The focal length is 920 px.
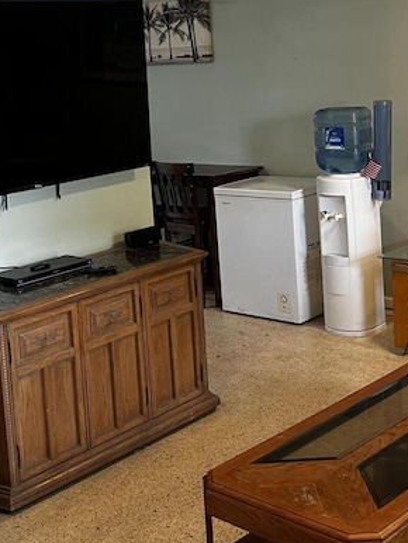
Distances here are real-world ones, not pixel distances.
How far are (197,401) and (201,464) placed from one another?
0.48m

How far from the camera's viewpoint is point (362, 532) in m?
2.42

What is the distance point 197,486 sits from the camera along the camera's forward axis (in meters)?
3.63

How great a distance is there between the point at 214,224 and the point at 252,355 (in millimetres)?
1197

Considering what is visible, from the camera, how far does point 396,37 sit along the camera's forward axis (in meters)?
5.38

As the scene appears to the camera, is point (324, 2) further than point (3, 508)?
Yes

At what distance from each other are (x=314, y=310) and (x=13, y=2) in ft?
9.14

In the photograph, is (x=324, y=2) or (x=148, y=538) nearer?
(x=148, y=538)

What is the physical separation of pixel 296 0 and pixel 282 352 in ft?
7.44

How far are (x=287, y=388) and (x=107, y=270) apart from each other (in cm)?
121

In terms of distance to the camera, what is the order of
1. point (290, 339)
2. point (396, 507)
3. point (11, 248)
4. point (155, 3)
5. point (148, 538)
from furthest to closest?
point (155, 3)
point (290, 339)
point (11, 248)
point (148, 538)
point (396, 507)

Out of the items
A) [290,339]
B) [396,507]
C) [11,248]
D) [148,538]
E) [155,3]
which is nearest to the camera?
[396,507]

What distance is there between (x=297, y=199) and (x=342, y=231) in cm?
34

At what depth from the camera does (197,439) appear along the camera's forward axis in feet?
13.2

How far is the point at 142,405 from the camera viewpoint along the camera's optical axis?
3985 mm

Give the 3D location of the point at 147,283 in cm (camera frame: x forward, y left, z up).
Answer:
(392, 24, -5)

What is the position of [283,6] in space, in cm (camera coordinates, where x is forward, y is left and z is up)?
(583, -51, 171)

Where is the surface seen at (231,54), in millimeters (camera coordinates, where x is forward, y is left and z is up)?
(6189, -188, 1482)

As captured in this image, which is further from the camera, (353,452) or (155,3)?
(155,3)

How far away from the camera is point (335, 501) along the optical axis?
102 inches

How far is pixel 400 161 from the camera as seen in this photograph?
5.54 m

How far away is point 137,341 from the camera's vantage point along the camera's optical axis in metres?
3.91

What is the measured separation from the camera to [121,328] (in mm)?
3826
